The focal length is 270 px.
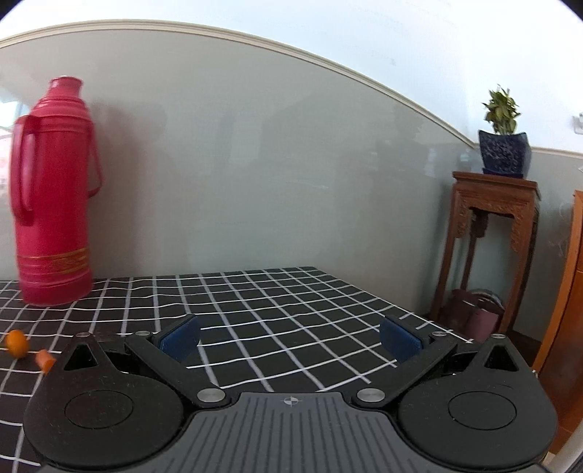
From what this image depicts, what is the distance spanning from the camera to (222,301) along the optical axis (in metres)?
0.420

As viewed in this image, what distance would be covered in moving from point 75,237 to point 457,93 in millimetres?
1463

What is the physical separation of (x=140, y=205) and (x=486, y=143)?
40.60 inches

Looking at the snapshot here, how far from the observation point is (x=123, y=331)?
0.281 meters

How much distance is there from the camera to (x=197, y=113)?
48.3 centimetres

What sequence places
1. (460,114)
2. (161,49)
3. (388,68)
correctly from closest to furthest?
1. (161,49)
2. (388,68)
3. (460,114)

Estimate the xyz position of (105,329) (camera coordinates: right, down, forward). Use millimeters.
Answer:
(-233, 99, 276)

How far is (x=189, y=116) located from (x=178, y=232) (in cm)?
23.9

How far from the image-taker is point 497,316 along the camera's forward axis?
2.234 ft

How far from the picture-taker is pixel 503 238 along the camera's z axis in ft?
3.140

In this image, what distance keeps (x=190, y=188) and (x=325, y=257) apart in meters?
0.380

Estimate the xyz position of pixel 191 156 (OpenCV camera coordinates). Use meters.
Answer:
(-0.197, -0.188, 0.499)

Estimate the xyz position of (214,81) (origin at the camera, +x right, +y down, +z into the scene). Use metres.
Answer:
(-0.161, -0.359, 0.481)

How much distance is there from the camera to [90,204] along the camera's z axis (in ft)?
1.356

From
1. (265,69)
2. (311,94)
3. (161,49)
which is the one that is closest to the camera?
(161,49)

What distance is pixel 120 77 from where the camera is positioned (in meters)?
0.382

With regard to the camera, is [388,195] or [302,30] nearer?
[302,30]

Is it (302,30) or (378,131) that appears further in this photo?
(378,131)

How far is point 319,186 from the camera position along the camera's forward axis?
659 mm

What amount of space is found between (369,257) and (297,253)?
257mm

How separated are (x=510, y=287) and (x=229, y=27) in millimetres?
1386

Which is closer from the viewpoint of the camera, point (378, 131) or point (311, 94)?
point (311, 94)

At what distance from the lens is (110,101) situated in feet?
1.268
